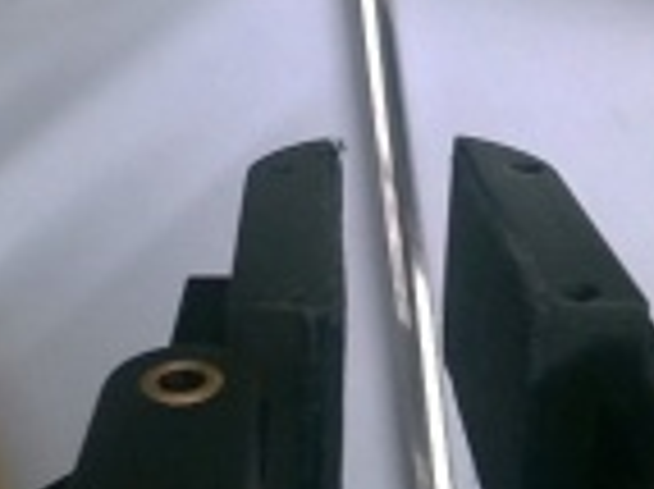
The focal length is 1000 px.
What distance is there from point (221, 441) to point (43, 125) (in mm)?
112

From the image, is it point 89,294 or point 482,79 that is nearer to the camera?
point 89,294

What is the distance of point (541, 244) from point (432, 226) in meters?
0.093

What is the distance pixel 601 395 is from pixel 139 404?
3.3 cm

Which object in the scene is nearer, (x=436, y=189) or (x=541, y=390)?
(x=541, y=390)

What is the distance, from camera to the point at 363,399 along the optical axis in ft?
0.536

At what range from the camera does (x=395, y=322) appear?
0.168 m

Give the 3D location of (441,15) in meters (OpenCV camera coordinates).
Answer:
(0.021, -0.043, 0.185)

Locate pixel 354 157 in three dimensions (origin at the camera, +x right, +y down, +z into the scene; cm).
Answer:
(0.5, -1.5, 17.4)

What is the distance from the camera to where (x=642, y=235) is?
0.590ft

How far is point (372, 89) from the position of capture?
7.02 inches

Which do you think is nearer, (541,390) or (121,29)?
(541,390)

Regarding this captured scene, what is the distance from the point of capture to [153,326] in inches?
6.32

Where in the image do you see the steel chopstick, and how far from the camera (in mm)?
[409,299], 170 mm

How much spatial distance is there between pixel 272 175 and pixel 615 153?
10.5 centimetres

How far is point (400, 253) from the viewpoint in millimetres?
171

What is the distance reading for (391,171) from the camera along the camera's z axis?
0.573 ft

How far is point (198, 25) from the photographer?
6.91 inches
